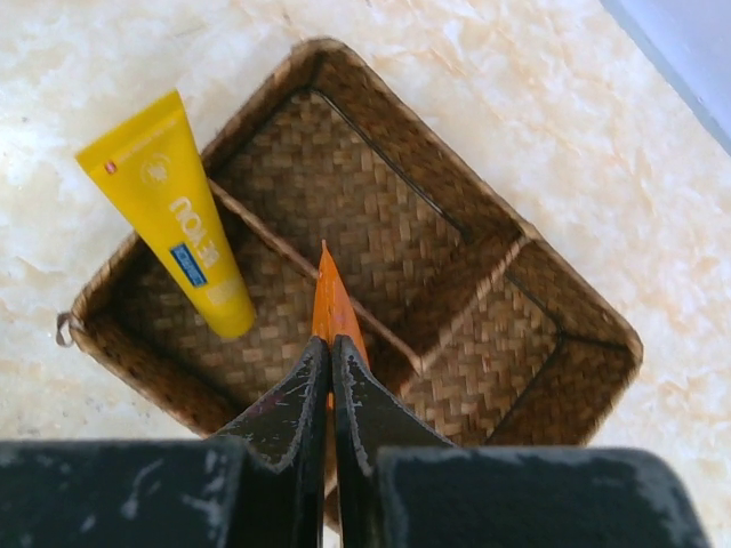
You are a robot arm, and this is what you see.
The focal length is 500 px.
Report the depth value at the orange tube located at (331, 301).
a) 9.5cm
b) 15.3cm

b

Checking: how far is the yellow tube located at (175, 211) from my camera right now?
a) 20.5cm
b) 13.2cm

a

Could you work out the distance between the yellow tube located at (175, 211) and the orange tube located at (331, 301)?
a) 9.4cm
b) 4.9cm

a

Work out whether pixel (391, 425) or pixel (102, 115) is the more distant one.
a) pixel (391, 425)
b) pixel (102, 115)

b

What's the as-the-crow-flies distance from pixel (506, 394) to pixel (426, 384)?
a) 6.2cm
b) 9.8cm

a

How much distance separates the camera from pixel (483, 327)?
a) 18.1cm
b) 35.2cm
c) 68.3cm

b

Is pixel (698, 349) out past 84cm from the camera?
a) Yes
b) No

b

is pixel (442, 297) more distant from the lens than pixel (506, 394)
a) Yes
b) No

b

